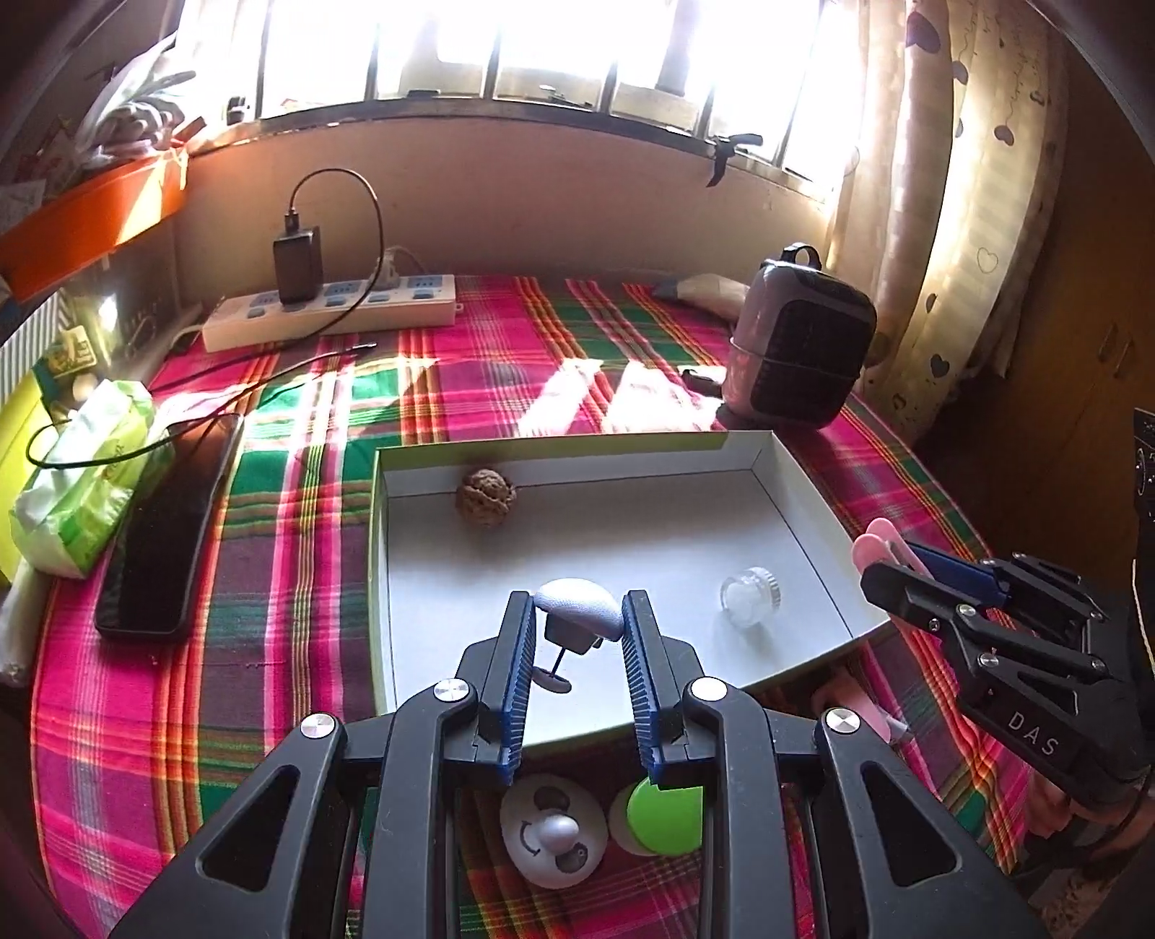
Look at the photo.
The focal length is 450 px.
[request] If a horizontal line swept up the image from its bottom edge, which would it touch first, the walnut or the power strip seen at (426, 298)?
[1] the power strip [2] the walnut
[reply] 2
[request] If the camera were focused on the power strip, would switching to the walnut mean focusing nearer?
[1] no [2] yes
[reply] 2
